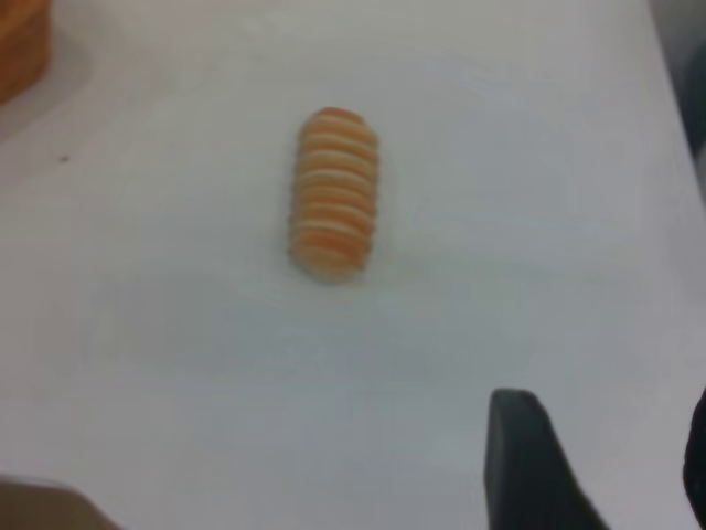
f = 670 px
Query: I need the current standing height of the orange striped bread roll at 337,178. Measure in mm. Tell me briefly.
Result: It's 42 mm tall.
